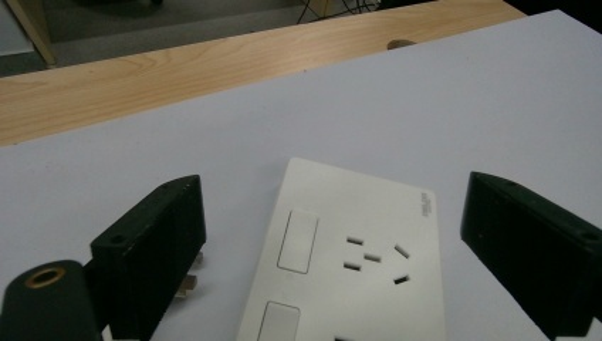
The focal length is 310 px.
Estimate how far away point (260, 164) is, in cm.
19.8
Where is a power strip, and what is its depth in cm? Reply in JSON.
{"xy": [345, 287], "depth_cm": 13.4}
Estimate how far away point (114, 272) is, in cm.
6.1
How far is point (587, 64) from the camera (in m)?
0.33
